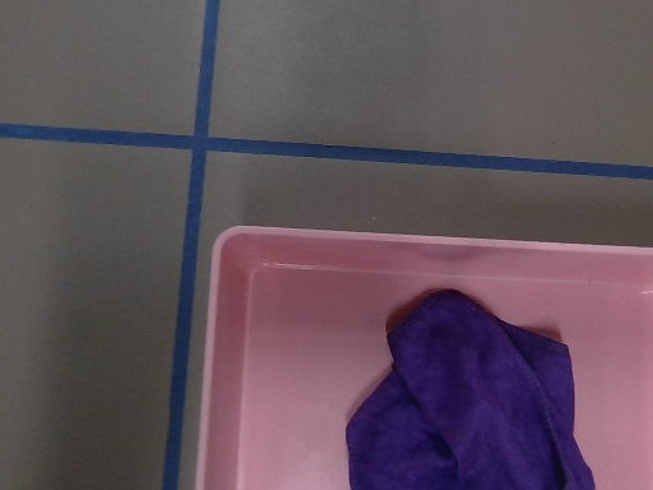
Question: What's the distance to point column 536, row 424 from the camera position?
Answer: 0.370 metres.

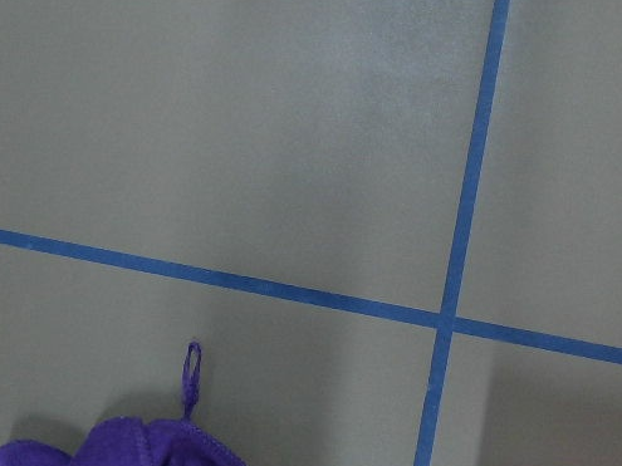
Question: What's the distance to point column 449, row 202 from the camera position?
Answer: 0.384 metres.

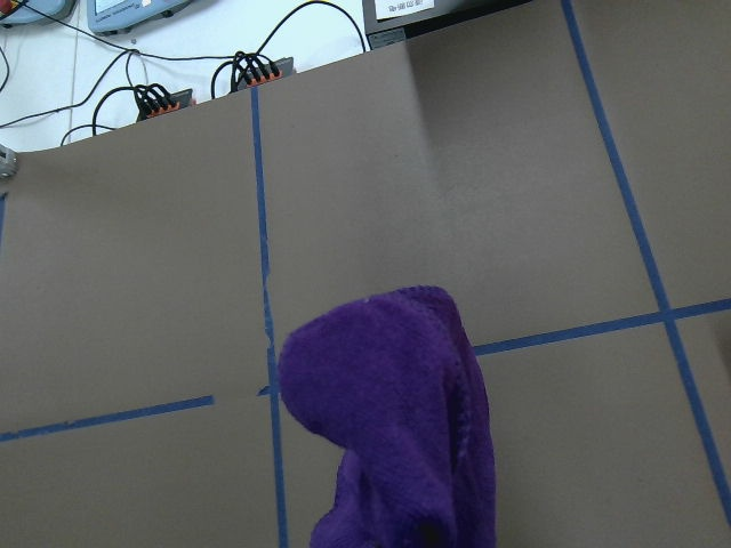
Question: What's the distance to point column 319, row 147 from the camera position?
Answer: 0.648 metres.

